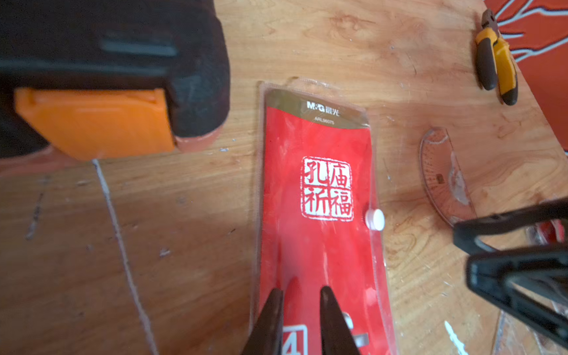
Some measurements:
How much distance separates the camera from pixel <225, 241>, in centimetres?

Somewhere near 11.7 cm.

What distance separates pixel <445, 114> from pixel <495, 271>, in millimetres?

roughly 181 mm

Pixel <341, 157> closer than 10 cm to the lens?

no

